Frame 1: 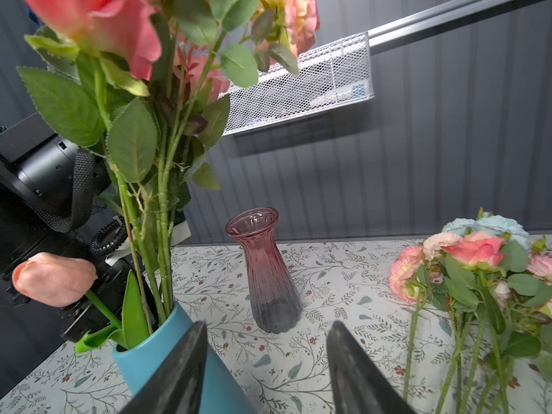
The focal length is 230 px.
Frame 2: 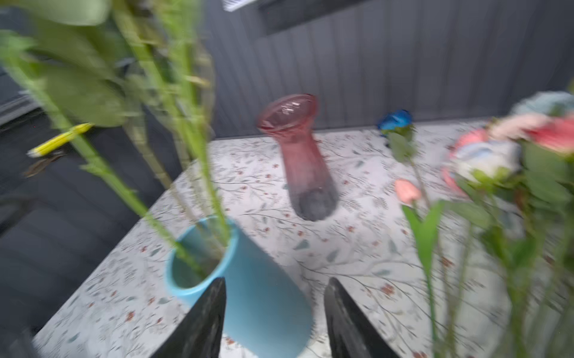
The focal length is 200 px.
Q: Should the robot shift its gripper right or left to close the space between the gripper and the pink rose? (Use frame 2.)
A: Right.
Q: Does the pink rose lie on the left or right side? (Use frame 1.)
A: Left.
